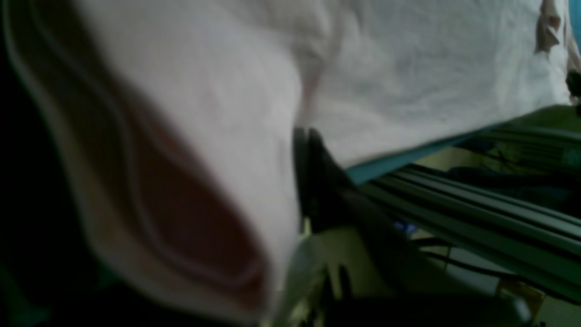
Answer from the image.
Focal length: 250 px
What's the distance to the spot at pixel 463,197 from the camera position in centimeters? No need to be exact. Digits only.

31

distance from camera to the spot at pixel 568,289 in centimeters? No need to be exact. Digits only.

24

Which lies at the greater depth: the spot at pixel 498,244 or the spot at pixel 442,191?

spot at pixel 442,191

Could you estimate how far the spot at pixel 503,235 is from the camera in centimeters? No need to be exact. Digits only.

27

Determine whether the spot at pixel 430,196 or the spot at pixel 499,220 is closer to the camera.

spot at pixel 499,220

